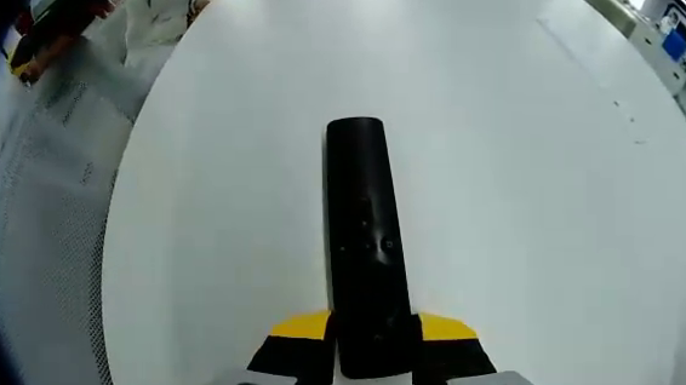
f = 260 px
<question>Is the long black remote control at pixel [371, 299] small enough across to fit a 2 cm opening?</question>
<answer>Nope</answer>
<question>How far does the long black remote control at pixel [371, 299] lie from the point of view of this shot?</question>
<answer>10.9 cm</answer>
